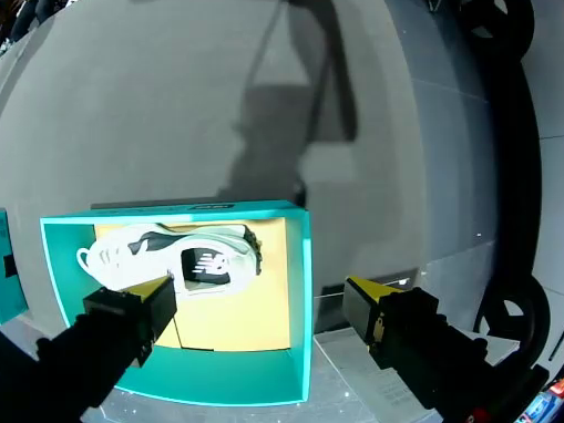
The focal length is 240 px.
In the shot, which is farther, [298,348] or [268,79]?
[268,79]

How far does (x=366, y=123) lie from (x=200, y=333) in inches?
19.25

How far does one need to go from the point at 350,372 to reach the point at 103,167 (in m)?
0.514

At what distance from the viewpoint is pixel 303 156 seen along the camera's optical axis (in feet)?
1.216

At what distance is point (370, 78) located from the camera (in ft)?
1.213

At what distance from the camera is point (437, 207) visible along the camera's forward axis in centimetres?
113.9

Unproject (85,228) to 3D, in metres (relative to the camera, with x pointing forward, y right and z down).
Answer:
(0.311, -0.349, 0.038)

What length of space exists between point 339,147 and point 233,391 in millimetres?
438

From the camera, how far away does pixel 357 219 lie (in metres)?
0.393

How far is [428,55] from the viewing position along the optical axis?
1.078 metres

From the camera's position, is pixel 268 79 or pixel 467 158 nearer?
pixel 268 79

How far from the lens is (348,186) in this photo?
0.385 meters

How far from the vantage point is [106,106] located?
31.8 cm

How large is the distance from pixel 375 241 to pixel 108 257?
447 millimetres

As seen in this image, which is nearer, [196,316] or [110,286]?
[110,286]

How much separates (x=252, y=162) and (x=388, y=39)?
1.318ft

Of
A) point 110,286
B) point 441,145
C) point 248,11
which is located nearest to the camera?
point 110,286

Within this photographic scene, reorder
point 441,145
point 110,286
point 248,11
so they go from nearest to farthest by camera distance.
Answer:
point 110,286 → point 248,11 → point 441,145

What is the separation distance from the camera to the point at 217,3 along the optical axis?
0.316 metres

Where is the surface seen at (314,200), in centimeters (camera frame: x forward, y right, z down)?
(38.0, 5.2, -1.7)

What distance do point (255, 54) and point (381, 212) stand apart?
1.178 ft

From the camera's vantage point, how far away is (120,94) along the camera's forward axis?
31.9 cm

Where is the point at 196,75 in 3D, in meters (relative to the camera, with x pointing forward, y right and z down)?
(0.334, -0.145, -0.231)
